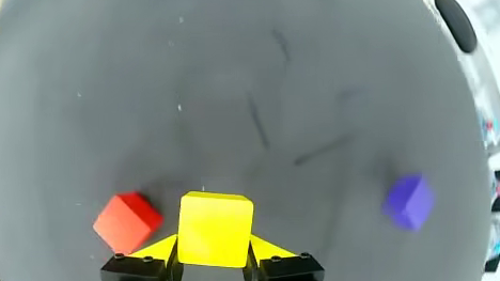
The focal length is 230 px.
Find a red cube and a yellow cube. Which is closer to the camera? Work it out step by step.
Red cube: pixel (129, 219), depth: about 12.1 cm
Yellow cube: pixel (215, 221), depth: about 9.1 cm
Depths: 9.1 < 12.1
Closer to the camera: yellow cube
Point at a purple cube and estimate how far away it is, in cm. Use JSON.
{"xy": [409, 203], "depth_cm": 11.7}
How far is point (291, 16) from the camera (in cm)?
16.3
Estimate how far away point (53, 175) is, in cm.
15.6
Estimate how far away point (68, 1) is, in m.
0.18
